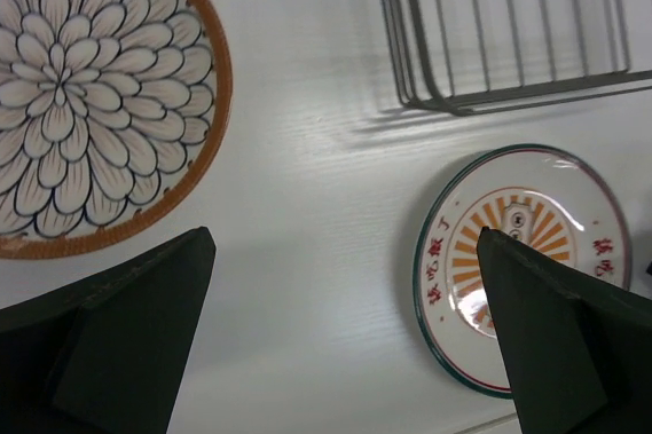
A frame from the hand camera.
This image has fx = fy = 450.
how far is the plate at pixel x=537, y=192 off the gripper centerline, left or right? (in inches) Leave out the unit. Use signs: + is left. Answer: -6.0
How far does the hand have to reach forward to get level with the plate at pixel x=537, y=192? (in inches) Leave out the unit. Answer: 5.9
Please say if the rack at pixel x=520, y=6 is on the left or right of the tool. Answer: right
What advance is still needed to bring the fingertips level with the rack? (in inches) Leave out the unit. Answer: 10.4
